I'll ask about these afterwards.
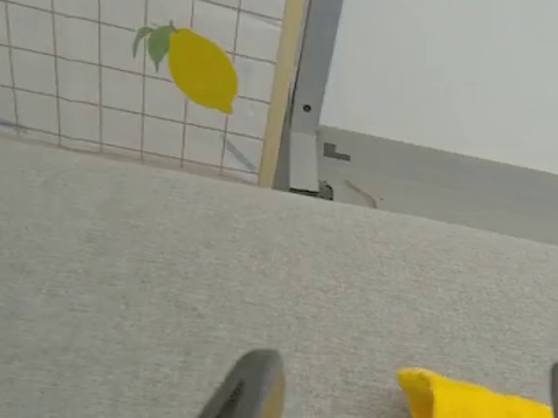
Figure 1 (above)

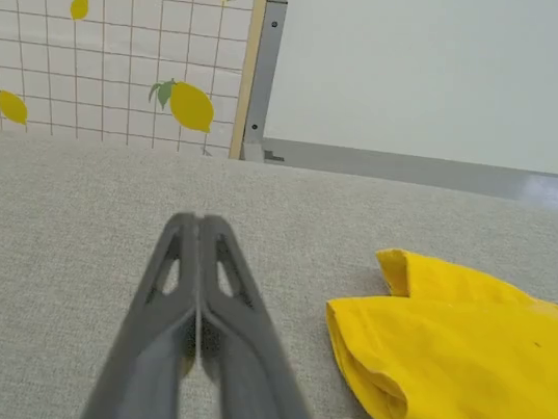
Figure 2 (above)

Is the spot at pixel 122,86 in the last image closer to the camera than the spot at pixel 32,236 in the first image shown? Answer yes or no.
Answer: no
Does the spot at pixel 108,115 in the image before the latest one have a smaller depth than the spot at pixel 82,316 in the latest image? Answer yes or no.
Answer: no
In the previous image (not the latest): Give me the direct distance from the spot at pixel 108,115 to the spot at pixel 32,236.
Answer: about 60.5 cm
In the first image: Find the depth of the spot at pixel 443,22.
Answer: about 95.2 cm
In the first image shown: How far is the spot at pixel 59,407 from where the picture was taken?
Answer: about 22.3 cm
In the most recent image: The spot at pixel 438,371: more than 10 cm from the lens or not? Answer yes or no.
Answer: yes
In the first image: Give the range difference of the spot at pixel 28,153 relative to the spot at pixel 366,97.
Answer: about -66.5 cm
